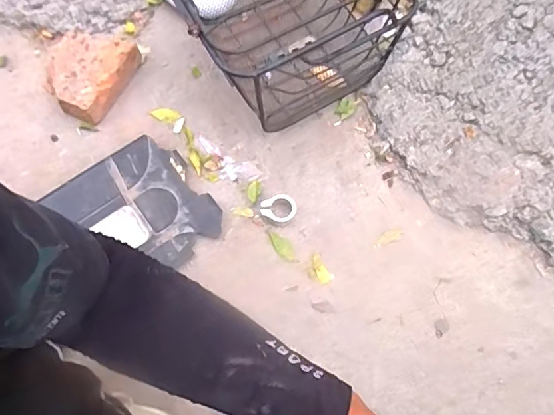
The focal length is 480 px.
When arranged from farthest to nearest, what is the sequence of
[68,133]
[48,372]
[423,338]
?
[68,133] > [423,338] > [48,372]

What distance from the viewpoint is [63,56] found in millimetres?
775

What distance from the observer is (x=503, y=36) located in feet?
2.485

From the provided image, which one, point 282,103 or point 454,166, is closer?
point 454,166

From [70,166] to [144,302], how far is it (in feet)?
1.690

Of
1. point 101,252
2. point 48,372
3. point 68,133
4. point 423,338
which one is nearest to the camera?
point 101,252

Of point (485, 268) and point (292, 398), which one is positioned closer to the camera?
point (292, 398)

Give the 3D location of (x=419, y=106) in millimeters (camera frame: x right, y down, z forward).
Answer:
(226, -160, 760)

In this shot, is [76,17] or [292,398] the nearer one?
[292,398]

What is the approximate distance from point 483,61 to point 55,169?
0.697 metres

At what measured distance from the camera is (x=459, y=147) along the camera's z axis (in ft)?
2.373

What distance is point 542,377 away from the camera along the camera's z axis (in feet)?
2.110

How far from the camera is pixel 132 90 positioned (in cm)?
80.5

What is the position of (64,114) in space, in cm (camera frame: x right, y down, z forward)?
(-34.6, -15.1, 78.2)

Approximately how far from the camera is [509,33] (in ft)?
2.480

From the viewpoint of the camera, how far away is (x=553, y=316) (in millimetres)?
669

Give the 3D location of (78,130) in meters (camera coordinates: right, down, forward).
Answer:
(-0.323, -0.125, 0.779)

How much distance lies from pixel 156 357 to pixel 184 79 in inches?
23.41

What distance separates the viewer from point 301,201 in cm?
73.4

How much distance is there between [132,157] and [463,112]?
0.517 meters

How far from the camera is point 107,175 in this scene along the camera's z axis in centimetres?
73.7

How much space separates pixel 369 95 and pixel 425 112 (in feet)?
0.314

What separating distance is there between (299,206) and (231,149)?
143 millimetres
